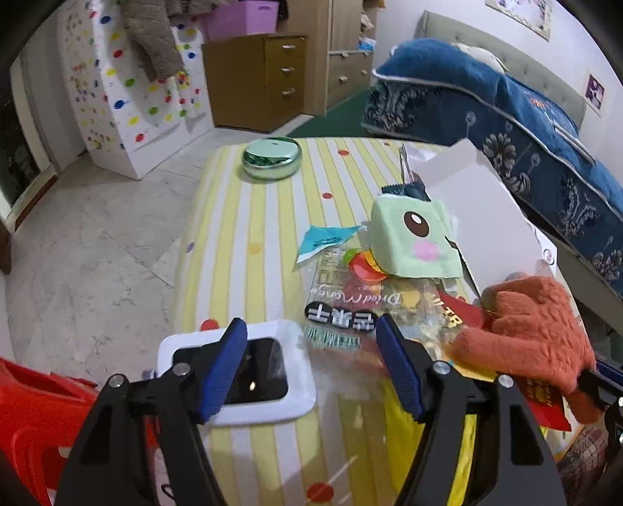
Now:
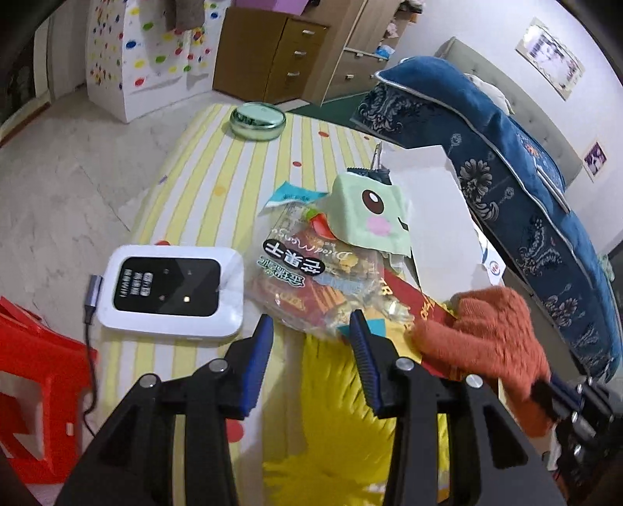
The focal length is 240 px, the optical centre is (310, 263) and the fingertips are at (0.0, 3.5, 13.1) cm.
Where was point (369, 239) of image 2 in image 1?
[419, 267]
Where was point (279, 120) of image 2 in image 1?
[295, 152]
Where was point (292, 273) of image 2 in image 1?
[345, 335]
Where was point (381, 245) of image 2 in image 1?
[432, 271]
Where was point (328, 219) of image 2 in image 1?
[372, 254]
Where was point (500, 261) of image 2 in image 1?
[551, 246]
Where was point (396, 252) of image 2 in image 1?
[448, 276]
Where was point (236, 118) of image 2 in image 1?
[249, 159]
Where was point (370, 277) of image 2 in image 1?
[438, 310]
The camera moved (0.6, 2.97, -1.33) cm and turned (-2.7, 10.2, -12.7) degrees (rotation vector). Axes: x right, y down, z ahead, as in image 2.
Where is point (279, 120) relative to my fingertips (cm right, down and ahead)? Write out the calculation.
Match in image 1: (295, 152)
Lens distortion: too large to triangulate
Depth by eye ≈ 24.8 cm
Right of the camera ≈ -3.7 cm
Down from the camera ≈ -16.9 cm
Offset = (right, down, depth) - fingertips = (-3.7, -16.9, 24.8) - (0.0, 3.5, 13.1) = (-3.7, -20.4, 11.7) cm
Between the fingers? no
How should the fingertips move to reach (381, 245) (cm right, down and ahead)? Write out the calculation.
Match in image 1: (432, 271)
Lens distortion: too large to triangulate
Depth by eye ≈ 17.8 cm
Right of the camera = (x - centre x) * depth / focal length = (381 - 310) * 17.8 / 240 = 5.3 cm
Down from the camera = (y - centre y) * depth / focal length = (245 - 263) * 17.8 / 240 = -1.3 cm
Offset = (right, down, depth) - fingertips = (5.3, -1.3, 17.8) - (0.0, 3.5, 13.1) = (5.3, -4.8, 4.7) cm
Between the fingers? no
